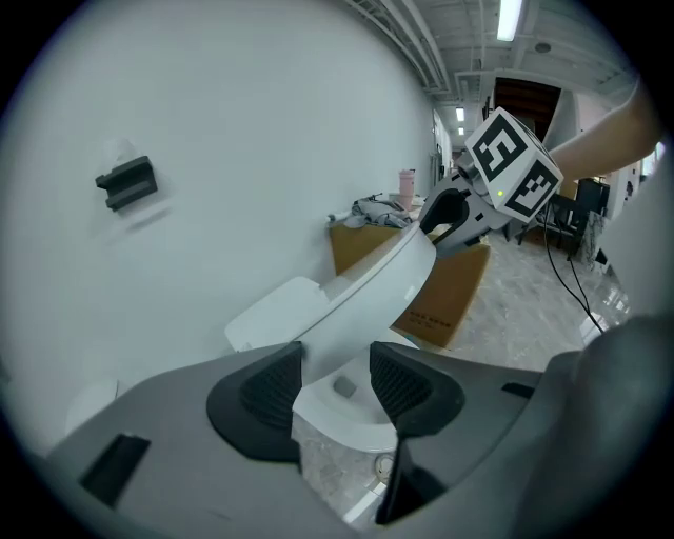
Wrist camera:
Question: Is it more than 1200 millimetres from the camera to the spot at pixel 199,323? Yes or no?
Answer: No

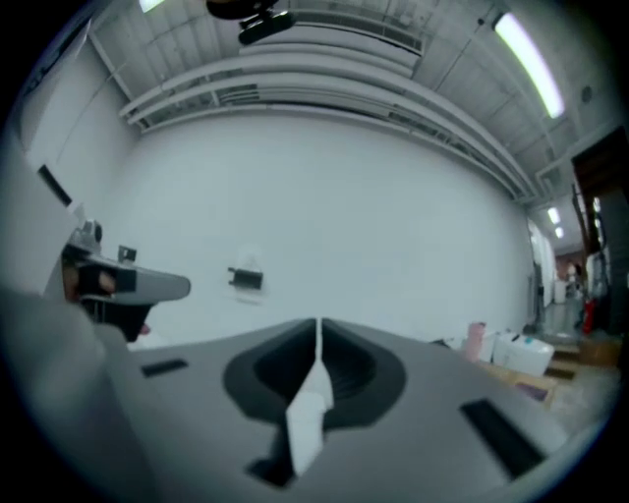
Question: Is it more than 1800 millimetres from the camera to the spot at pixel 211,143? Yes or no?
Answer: No

